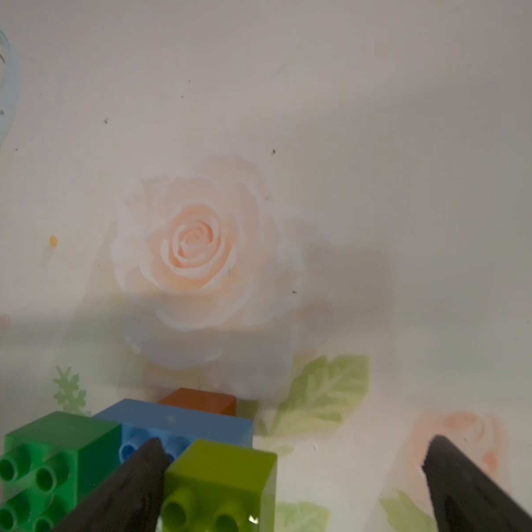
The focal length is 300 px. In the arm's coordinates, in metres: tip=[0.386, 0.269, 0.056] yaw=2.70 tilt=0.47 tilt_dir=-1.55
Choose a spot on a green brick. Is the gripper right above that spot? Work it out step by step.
Green brick: at (221, 479)
Where the gripper would land: (319, 388)
Error right in the picture: about -0.017 m
Error up in the picture: about -0.001 m
Picture right, in the arm's axes = (cos(yaw), sin(yaw)) = (cos(2.70), sin(2.70)) = (-0.904, 0.427)
Picture up, in the arm's axes = (-sin(yaw), cos(yaw)) = (-0.427, -0.904)
Move = error right * picture right + error up * picture up = -0.017 * (-0.904, 0.427) + (-0.001) * (-0.427, -0.904) = (0.016, -0.006) m
Target = tip + move = (0.386, 0.269) + (0.016, -0.006) = (0.402, 0.263) m
Length of the move = sqrt(0.016^2 + (-0.006)^2) = 0.017 m
Lined up (within 0.02 m)? 0.017 < 0.02, so yes
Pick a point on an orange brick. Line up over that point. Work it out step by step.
Orange brick: at (195, 400)
Where the gripper would land: (319, 388)
Error right in the picture: about -0.060 m
Error up in the picture: about -0.009 m
Picture right, in the arm's axes = (cos(yaw), sin(yaw)) = (cos(2.70), sin(2.70)) = (-0.904, 0.427)
Picture up, in the arm's axes = (-sin(yaw), cos(yaw)) = (-0.427, -0.904)
Move = error right * picture right + error up * picture up = -0.060 * (-0.904, 0.427) + (-0.009) * (-0.427, -0.904) = (0.058, -0.017) m
Target = tip + move = (0.386, 0.269) + (0.058, -0.017) = (0.444, 0.252) m
Length of the move = sqrt(0.058^2 + (-0.017)^2) = 0.060 m
Already lined up (within 0.02 m)? 0.060 >= 0.02, so no
